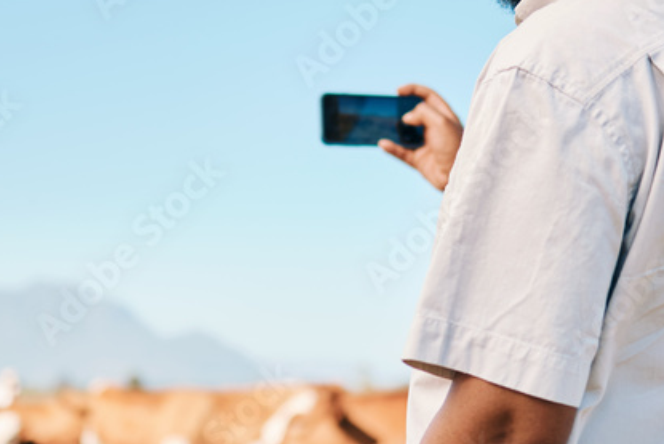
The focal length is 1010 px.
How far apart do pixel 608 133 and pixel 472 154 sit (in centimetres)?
18

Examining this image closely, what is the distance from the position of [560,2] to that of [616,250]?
405mm

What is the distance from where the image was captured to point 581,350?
1.29 meters

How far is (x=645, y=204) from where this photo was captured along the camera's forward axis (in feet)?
4.51

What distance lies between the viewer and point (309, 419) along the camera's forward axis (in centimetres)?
1078

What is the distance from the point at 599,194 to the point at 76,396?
14709 mm

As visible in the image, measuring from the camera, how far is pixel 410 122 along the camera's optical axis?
2.21m

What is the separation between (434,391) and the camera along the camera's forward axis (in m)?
1.47

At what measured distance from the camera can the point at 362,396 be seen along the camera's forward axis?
11643 millimetres

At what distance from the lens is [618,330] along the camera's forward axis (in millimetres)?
1381

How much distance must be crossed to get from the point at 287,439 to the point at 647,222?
379 inches

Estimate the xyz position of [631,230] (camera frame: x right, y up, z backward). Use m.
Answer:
(0.40, -0.01, -1.39)

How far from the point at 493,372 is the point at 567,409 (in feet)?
0.35

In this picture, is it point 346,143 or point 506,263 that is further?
point 346,143

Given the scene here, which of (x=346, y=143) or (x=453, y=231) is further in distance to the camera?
(x=346, y=143)

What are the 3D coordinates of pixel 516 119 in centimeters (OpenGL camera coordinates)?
(24, 13, -137)

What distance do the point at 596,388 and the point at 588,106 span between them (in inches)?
14.8

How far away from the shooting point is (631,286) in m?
1.38

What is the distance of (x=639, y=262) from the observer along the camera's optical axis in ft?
4.53

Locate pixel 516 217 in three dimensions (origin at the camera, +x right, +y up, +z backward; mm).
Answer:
(238, 5, -1334)

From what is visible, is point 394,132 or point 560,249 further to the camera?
point 394,132
